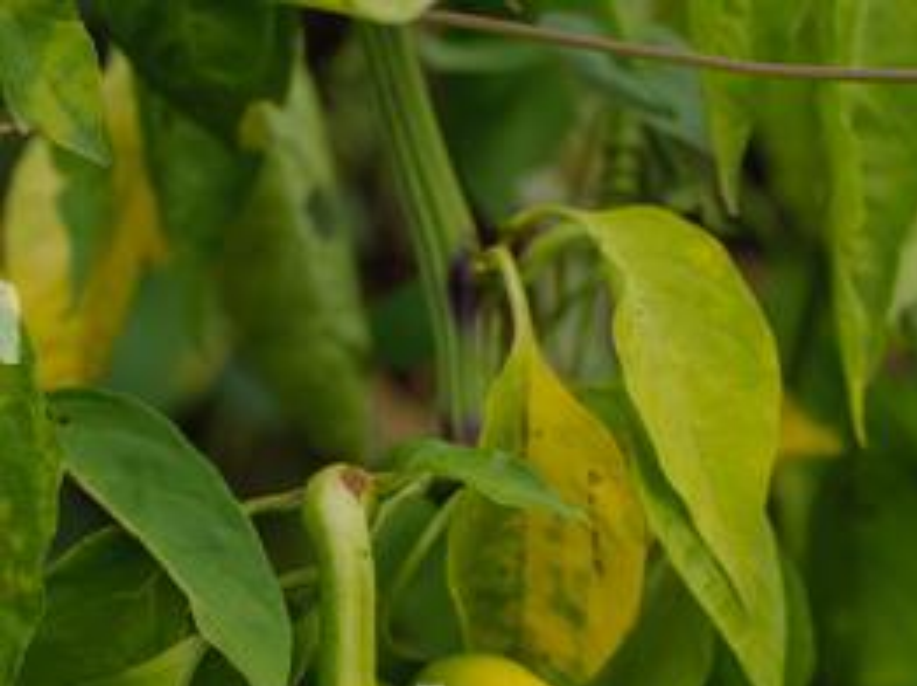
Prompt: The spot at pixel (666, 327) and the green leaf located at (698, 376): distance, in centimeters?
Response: 1.1 cm.

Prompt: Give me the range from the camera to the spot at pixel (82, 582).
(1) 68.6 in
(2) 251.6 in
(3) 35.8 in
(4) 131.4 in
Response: (3)

